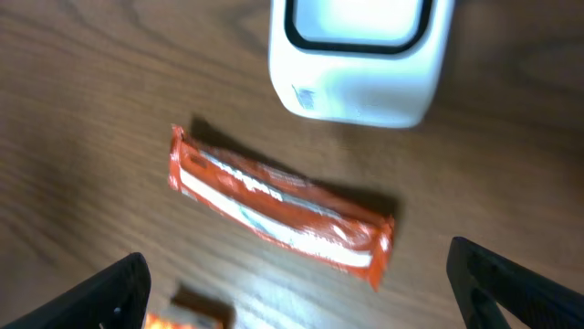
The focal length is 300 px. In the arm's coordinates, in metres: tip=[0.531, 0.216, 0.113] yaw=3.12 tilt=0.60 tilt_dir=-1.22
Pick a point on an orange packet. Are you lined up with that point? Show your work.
Orange packet: pixel (290, 211)
Spot straight below the gripper: (325, 238)
Error right in the image ≈ -0.023 m
Error up in the image ≈ 0.015 m
Image right, in the arm's axes = (cos(yaw), sin(yaw)) = (cos(3.12), sin(3.12)) = (-1.000, 0.022)
Image up, in the arm's axes = (-sin(yaw), cos(yaw)) = (-0.022, -1.000)
Move = error right × image right + error up × image up = -0.023 × (-1.000, 0.022) + 0.015 × (-0.022, -1.000) = (0.023, -0.016) m
Goal = tip + move = (0.531, 0.216) + (0.023, -0.016) = (0.554, 0.200) m
Distance to move = √(0.023² + (-0.016)²) = 0.028 m
Lined up (within 0.02 m)? 0.028 ≥ 0.02, so no
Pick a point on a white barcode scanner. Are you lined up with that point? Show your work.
White barcode scanner: pixel (358, 48)
Spot straight below the gripper: (325, 238)
Error right in the image ≈ 0.023 m
Error up in the image ≈ 0.096 m
Image right, in the arm's axes = (cos(yaw), sin(yaw)) = (cos(3.12), sin(3.12)) = (-1.000, 0.022)
Image up, in the arm's axes = (-sin(yaw), cos(yaw)) = (-0.022, -1.000)
Move = error right × image right + error up × image up = 0.023 × (-1.000, 0.022) + 0.096 × (-0.022, -1.000) = (-0.025, -0.095) m
Goal = tip + move = (0.531, 0.216) + (-0.025, -0.095) = (0.506, 0.121) m
Distance to move = √((-0.025)² + (-0.095)²) = 0.098 m
Lined up (within 0.02 m)? 0.098 ≥ 0.02, so no
